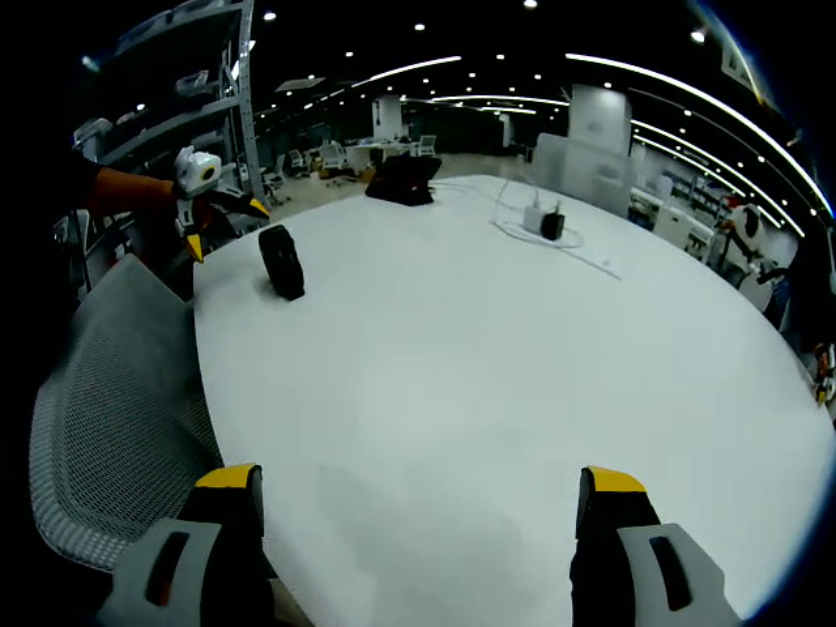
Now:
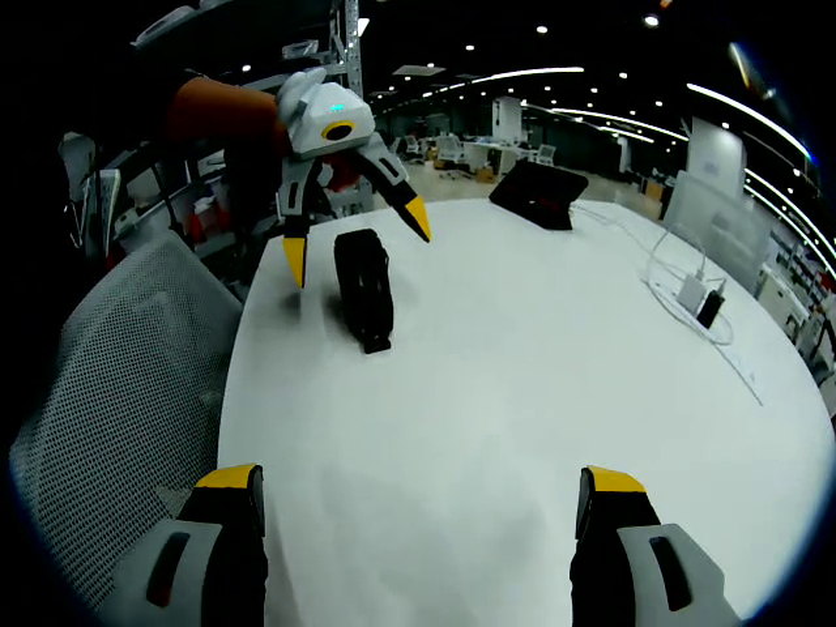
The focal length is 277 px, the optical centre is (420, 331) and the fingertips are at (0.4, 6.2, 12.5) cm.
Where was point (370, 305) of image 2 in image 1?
[287, 273]
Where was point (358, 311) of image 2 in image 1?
[280, 277]
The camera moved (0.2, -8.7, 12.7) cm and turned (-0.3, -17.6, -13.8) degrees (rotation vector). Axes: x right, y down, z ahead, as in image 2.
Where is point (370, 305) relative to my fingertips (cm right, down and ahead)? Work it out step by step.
Same point in image 1: (287, 273)
Lens distortion: too large to triangulate
Depth ≈ 23.7 cm
Right of the camera = (x − centre x) × depth / focal length = (370 − 420) × 23.7 / 277 = -4.3 cm
Down from the camera = (y − centre y) × depth / focal length = (305 − 331) × 23.7 / 277 = -2.2 cm
Offset = (right, down, depth) − fingertips = (-4.3, -2.2, 23.7) − (0.4, 6.2, 12.5) = (-4.7, -8.4, 11.2) cm
If I closed now, would that point be between the fingertips? no
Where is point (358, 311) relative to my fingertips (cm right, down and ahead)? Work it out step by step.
Same point in image 1: (280, 277)
Lens distortion: too large to triangulate
Depth ≈ 24.0 cm
Right of the camera = (x − centre x) × depth / focal length = (358 − 420) × 24.0 / 277 = -5.4 cm
Down from the camera = (y − centre y) × depth / focal length = (311 − 331) × 24.0 / 277 = -1.7 cm
Offset = (right, down, depth) − fingertips = (-5.4, -1.7, 24.0) − (0.4, 6.2, 12.5) = (-5.8, -7.9, 11.5) cm
If I closed now, would that point be between the fingertips? no
